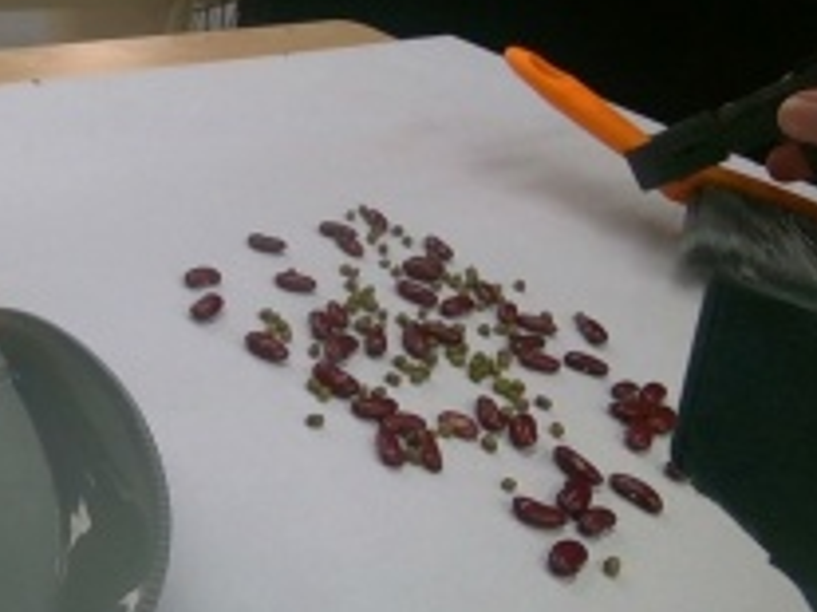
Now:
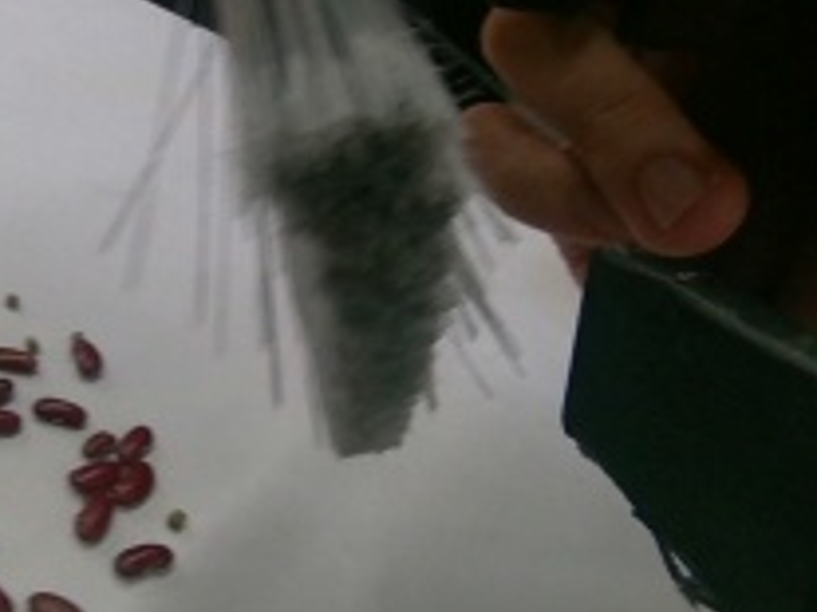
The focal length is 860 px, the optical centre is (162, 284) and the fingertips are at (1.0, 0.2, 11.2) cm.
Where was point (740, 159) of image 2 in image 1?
out of view
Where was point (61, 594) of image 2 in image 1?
[635, 476]
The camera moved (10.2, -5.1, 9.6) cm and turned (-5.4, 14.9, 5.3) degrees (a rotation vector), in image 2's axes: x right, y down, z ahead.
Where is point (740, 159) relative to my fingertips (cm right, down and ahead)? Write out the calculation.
Match in image 1: out of view, so can't triangulate
Estimated depth ≈ 13.6 cm
Right of the camera = (x - centre x) · depth / focal length = (740 - 162) · 13.6 / 860 = 9.1 cm
Down from the camera = (y - centre y) · depth / focal length = (159 - 284) · 13.6 / 860 = -2.0 cm
From the fingertips = (right, down, depth) - fingertips = (9.1, -2.0, 13.6) - (1.0, 0.2, 11.2) = (8.1, -2.2, 2.4) cm
Between the fingers? no
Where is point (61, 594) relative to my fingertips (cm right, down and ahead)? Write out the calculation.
Match in image 1: (635, 476)
Lens distortion: small
Without the rotation = (635, 476) rotated by (5.4, -14.9, -5.3) degrees = (381, 348)
Parallax in x = 381 - 61 = 320 px
Pixels from centre = 381 - 162 = 219 px
Depth = (focal length · move right - pixels from centre · move ahead) / parallax = (860 · 10.2 - 219 · 9.6) / 320 = (8772 - 2102.4) / 320 = 6669.6 / 320 = 20.8 cm
Right of the camera = (x - centre x) · depth / focal length = (61 - 162) · 20.8 / 860 = -2.4 cm
Down from the camera = (y - centre y) · depth / focal length = (594 - 284) · 20.8 / 860 = 7.5 cm
From the fingertips = (right, down, depth) - fingertips = (-2.4, 7.5, 20.8) - (1.0, 0.2, 11.2) = (-3.4, 7.3, 9.6) cm
Between the fingers? no
